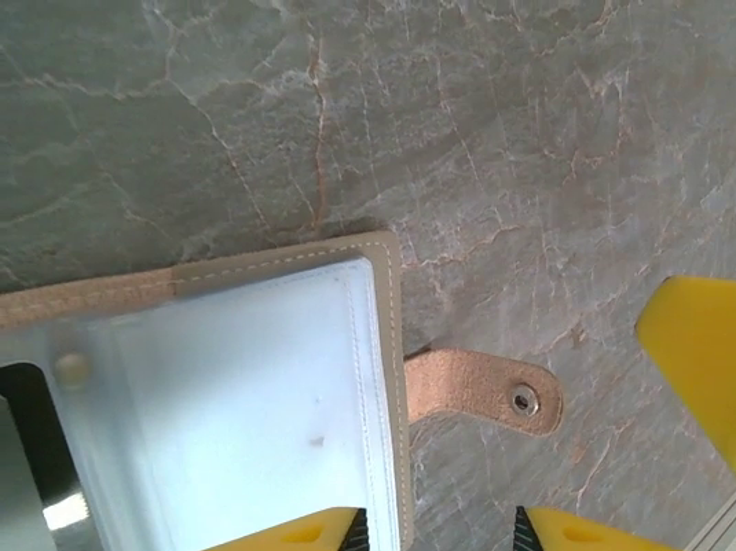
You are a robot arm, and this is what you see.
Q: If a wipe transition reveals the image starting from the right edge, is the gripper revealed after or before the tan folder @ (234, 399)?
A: before
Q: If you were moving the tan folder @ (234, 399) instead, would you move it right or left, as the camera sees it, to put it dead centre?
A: right
